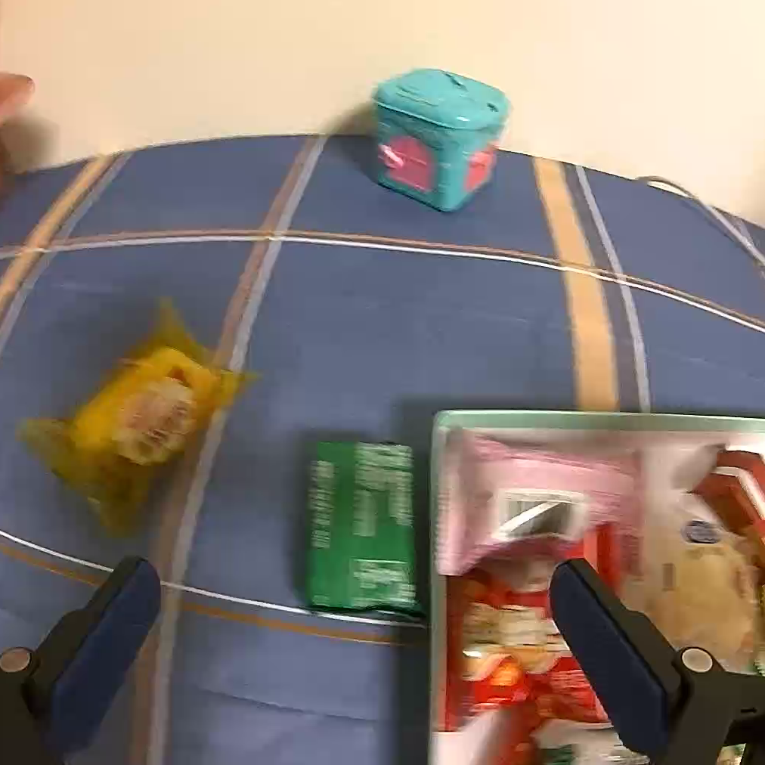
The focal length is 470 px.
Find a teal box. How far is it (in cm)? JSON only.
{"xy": [439, 122], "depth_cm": 24.2}
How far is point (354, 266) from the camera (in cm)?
28.1
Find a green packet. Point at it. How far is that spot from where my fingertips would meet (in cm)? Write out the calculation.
Where the fingertips would meet: at (351, 549), depth ≈ 13.1 cm
Green packet: at (360, 494), depth ≈ 19.2 cm
Ahead = object depth − fingertip depth = 19.2 − 13.1 = 6.1 cm
Right of the fingertips ≈ 0.4 cm
Down from the fingertips ≈ -0.7 cm
Total distance = √(ahead² + right² + down²) = √(6.1² + 0.4² + (-0.7)²) = 6.2 cm
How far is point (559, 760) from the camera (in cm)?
13.2
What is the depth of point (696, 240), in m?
0.307
